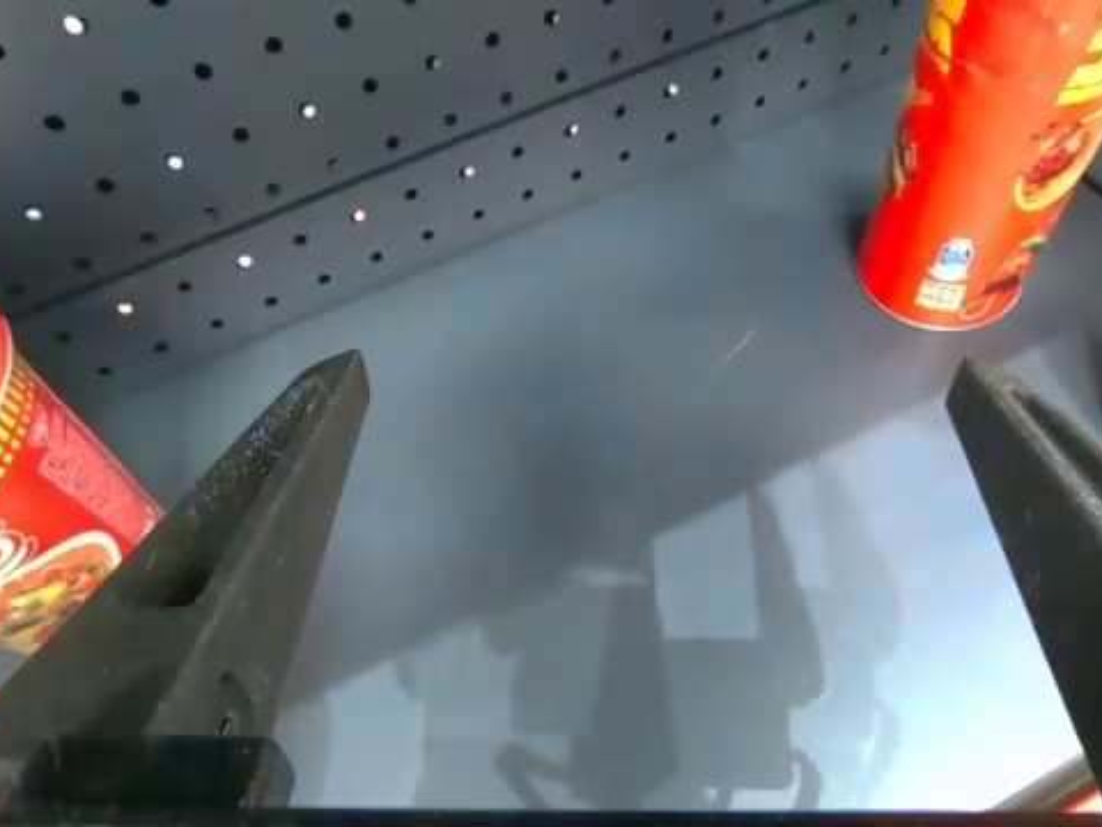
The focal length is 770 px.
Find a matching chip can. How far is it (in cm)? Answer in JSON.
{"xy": [1029, 65], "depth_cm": 21.0}
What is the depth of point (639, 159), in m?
0.358
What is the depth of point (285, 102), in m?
0.266
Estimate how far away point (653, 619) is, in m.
0.251
